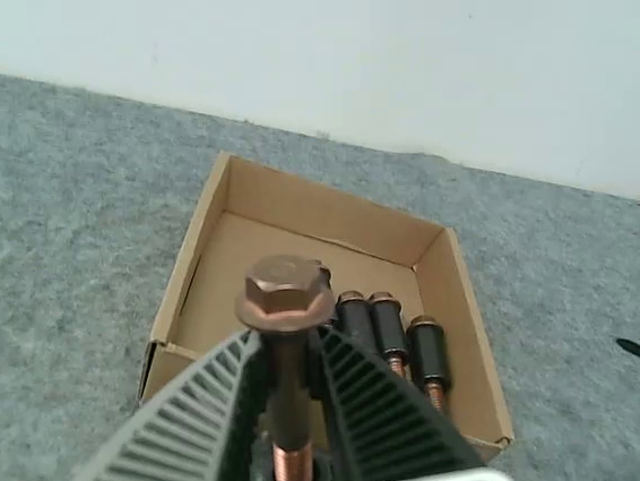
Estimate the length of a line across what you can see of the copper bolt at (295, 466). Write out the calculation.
Physical size ≈ 1.0 cm
Edge pixels: (273, 468), (312, 466)
Size in the image = √((312 - 273)² + (468 - 466)²) = 39 px
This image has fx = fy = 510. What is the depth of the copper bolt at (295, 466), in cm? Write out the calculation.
Distance = focal length × physical size / size in the image = 510 × 1.0 / 39 = 13.1 cm
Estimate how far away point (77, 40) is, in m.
0.400
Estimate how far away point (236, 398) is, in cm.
9.9
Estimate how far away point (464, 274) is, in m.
0.313
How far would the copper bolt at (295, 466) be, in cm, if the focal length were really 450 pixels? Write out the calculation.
Distance = focal length × physical size / size in the image = 450 × 1.0 / 39 = 11.5 cm
